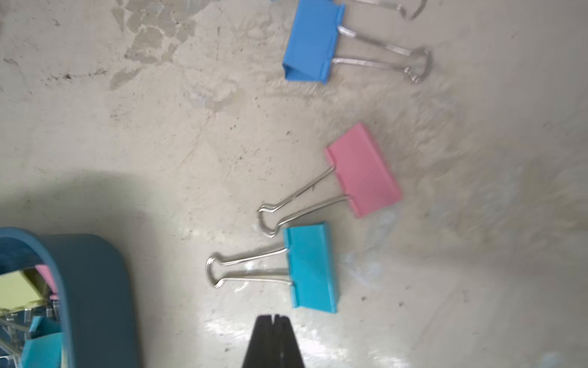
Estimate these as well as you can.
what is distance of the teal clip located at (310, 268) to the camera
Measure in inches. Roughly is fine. 7 in
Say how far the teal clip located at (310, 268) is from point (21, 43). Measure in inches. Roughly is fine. 14 in
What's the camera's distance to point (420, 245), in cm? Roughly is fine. 18 cm
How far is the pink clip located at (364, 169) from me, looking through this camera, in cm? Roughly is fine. 17 cm
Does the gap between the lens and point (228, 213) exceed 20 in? no
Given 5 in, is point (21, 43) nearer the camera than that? no
